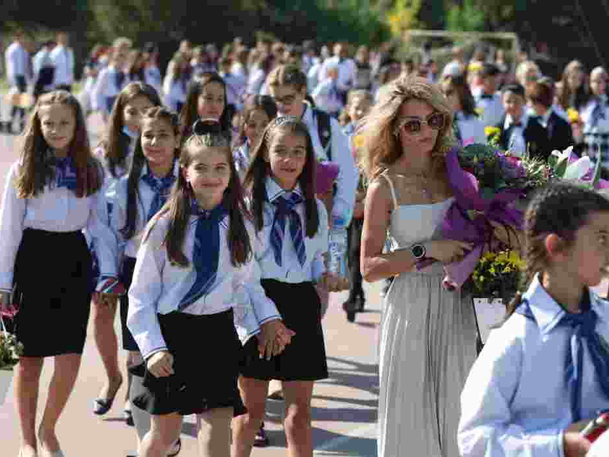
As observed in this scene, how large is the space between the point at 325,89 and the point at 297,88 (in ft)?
69.0

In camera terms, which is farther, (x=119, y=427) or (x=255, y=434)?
(x=119, y=427)

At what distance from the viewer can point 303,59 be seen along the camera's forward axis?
47066 mm

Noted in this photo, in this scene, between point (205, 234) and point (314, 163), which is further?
point (314, 163)

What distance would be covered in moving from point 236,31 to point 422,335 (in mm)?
70576

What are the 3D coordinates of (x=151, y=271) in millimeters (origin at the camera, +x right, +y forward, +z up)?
(-617, 7929, -174)

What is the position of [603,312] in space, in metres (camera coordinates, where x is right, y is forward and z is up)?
(0.81, 5.33, -0.23)

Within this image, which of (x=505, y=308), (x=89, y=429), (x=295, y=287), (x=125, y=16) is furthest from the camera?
(x=125, y=16)

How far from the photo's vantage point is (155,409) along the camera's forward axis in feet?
26.1

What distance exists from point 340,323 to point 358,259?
0.70 metres

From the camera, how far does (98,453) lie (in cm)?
1023

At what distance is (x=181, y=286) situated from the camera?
796 centimetres

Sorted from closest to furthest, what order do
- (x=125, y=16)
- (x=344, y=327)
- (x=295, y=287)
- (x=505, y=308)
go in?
(x=505, y=308) < (x=295, y=287) < (x=344, y=327) < (x=125, y=16)

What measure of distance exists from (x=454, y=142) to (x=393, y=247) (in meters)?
0.53

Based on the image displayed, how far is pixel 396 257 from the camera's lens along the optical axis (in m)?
7.85

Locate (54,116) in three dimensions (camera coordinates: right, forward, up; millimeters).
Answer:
(-1238, 9747, 557)

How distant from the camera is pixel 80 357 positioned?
983cm

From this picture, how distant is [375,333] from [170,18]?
61169 mm

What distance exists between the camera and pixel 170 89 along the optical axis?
111 feet

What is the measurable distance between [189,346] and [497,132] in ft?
11.8

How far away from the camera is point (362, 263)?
8.01 m

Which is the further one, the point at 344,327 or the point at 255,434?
the point at 344,327

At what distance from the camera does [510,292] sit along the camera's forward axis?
7.78m
